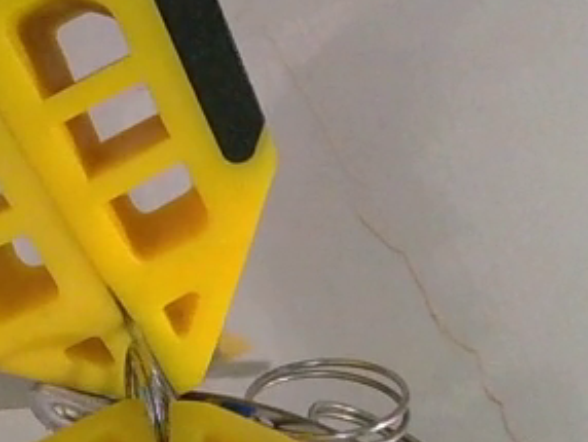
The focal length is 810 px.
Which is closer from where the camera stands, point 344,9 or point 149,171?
point 149,171

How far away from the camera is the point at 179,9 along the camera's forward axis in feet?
0.265

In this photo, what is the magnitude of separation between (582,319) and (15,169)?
0.173m

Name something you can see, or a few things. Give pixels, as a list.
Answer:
- keyring (153,391)

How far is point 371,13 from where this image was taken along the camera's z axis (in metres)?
0.251

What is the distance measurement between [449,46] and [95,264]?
175 millimetres

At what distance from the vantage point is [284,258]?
24.1 centimetres

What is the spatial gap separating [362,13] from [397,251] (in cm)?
7.5

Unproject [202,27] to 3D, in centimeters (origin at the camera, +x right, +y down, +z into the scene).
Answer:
(-0.9, -2.0, 8.2)

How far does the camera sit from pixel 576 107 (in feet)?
0.762

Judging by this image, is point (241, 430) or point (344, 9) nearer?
point (241, 430)

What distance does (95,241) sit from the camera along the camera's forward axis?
0.091m

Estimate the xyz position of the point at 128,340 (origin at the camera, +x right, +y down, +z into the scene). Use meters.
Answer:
(-0.020, 0.015, 0.099)

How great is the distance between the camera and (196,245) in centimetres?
9.5

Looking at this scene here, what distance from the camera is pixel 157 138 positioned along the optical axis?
89mm

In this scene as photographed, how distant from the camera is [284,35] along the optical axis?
10.10 inches

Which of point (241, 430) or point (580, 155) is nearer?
point (241, 430)

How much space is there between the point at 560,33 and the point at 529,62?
0.012 m
